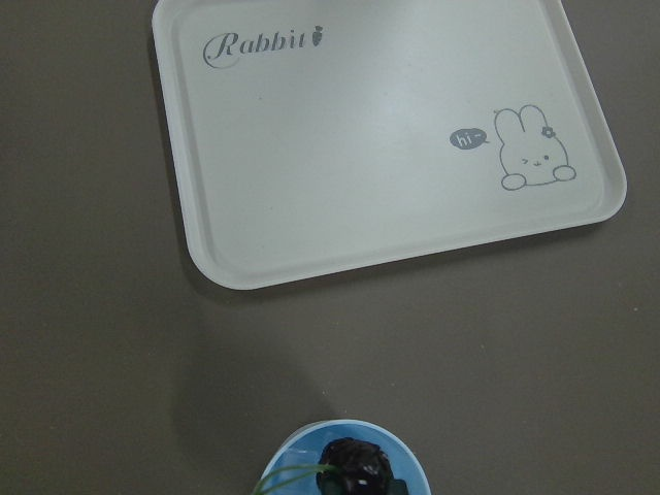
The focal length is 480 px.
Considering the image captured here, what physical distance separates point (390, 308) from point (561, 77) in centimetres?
22.8

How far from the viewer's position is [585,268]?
334 millimetres

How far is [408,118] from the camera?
1.122ft

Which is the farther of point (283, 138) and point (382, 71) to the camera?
point (382, 71)

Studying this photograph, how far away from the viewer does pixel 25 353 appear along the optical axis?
0.893 ft

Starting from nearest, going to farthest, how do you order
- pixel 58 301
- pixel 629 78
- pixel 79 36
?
pixel 58 301, pixel 79 36, pixel 629 78

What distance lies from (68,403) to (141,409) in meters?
0.040

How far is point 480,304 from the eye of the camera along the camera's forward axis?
1.040 feet

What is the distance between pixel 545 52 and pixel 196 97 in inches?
10.49

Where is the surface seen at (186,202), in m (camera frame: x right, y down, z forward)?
(-0.091, -0.030, 0.302)

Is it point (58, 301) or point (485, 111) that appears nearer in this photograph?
point (58, 301)

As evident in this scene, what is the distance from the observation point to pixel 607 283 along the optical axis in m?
0.334

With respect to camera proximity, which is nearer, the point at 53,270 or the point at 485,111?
the point at 53,270

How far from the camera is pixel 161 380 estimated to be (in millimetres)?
279

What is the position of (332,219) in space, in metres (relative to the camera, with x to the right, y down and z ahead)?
(0.001, -0.021, 0.316)

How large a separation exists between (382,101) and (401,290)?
136 mm

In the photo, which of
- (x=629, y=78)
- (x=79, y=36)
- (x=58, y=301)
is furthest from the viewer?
(x=629, y=78)

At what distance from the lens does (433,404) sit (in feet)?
0.975

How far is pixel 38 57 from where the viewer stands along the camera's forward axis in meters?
0.315

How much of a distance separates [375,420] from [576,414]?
133 mm

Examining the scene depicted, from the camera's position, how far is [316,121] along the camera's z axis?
0.332 m

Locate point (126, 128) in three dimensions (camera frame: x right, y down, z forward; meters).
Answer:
(-0.133, -0.079, 0.312)

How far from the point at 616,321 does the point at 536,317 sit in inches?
2.30
